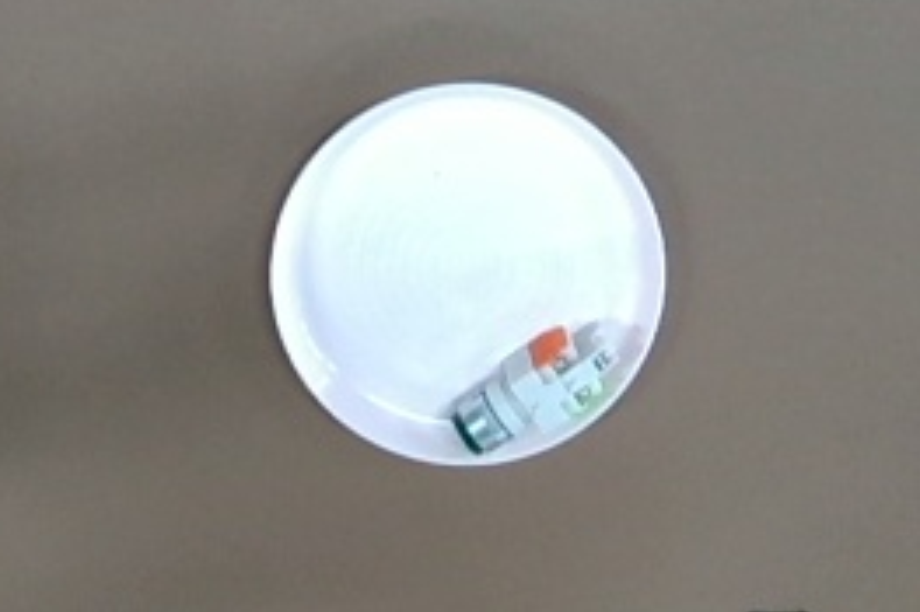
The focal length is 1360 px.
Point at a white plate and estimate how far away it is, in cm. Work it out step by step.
Pixel: (473, 215)
Edge pixels: (271, 274), (662, 274)
Apparent size = 662 − 271 = 391 px
Physical size ≈ 18.5 cm
Depth = focal length × physical size ÷ apparent size = 1360 × 18.5 ÷ 391 = 64.3 cm
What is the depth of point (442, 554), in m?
0.68
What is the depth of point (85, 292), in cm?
65.3
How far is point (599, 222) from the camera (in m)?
0.65
